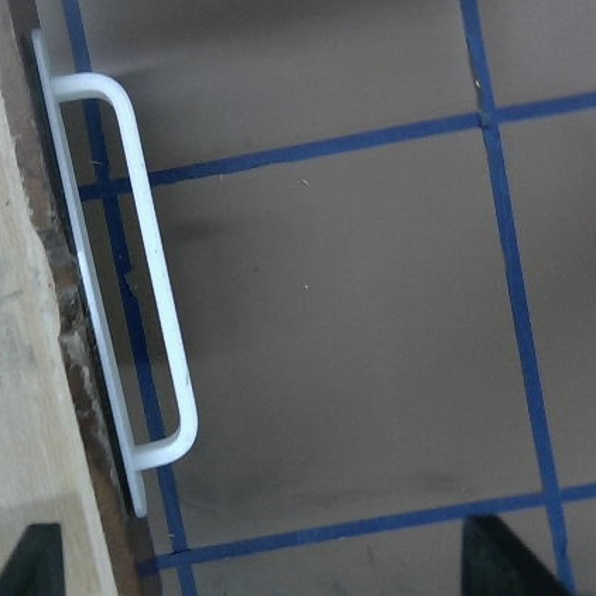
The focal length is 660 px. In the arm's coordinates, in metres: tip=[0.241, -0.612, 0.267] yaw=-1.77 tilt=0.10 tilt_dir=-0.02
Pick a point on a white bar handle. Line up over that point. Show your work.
White bar handle: at (79, 86)
Spot straight below the gripper: (239, 381)
Error right in the image ≈ -0.065 m
Error up in the image ≈ 0.143 m
Image right, in the arm's axes = (cos(yaw), sin(yaw)) = (cos(-1.77), sin(-1.77)) = (-0.198, -0.980)
Image up, in the arm's axes = (-sin(yaw), cos(yaw)) = (0.980, -0.198)
Move = error right × image right + error up × image up = -0.065 × (-0.198, -0.980) + 0.143 × (0.980, -0.198) = (0.153, 0.035) m
New position = tip + move = (0.241, -0.612) + (0.153, 0.035) = (0.394, -0.577) m
Length of the move = √(0.153² + 0.035²) = 0.157 m
Lined up before moving (within 0.02 m)? 0.157 ≥ 0.02, so no
